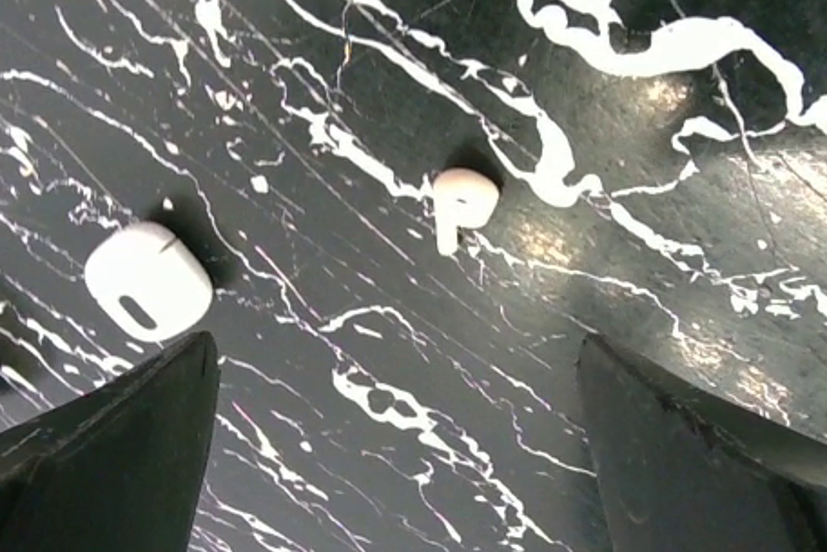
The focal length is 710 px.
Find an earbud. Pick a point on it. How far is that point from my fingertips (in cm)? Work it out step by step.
Where the fingertips would meet: at (393, 353), depth ≈ 14.9 cm
Earbud: at (465, 198), depth ≈ 19.2 cm
Forward = object depth − fingertip depth = 19.2 − 14.9 = 4.3 cm
Right of the fingertips ≈ 1.9 cm
Down from the fingertips ≈ -3.6 cm
Total distance = √(forward² + right² + down²) = √(4.3² + 1.9² + (-3.6)²) = 5.9 cm
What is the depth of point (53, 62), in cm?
24.9
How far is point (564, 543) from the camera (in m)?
0.28
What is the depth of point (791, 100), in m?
0.15
